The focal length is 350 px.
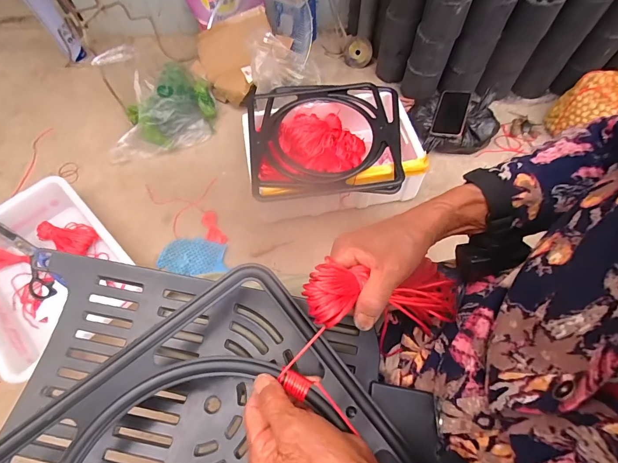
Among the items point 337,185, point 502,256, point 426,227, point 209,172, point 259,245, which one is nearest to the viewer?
point 426,227

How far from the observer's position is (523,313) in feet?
0.843

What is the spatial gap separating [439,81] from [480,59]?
0.359 feet

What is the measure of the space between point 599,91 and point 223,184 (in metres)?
0.991

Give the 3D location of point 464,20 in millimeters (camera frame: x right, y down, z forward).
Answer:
(372, -505, 838)

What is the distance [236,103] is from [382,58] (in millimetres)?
471

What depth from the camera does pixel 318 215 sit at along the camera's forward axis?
2.791ft

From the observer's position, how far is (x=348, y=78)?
117.7 centimetres

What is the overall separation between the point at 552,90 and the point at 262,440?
1.219 meters

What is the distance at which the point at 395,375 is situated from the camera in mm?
362

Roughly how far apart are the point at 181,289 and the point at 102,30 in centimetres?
132.6

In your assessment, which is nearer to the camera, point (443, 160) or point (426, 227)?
point (426, 227)

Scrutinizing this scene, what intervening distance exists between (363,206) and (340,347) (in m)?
0.572

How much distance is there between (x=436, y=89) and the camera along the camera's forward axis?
1.017 metres

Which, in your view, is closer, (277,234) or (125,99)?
(277,234)

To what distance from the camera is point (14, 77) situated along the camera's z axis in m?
1.170

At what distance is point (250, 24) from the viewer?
1.072m

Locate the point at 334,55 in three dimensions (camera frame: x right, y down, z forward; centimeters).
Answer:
(8.7, -60.1, 118.1)

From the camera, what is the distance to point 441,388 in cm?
31.4

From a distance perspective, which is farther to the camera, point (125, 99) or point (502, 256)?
point (125, 99)

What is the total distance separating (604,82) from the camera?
2.992ft

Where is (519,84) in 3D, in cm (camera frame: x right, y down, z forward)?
(61.1, -42.8, 102.2)

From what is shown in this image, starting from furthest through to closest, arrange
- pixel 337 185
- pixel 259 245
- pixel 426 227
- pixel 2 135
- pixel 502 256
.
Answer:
1. pixel 2 135
2. pixel 259 245
3. pixel 337 185
4. pixel 502 256
5. pixel 426 227
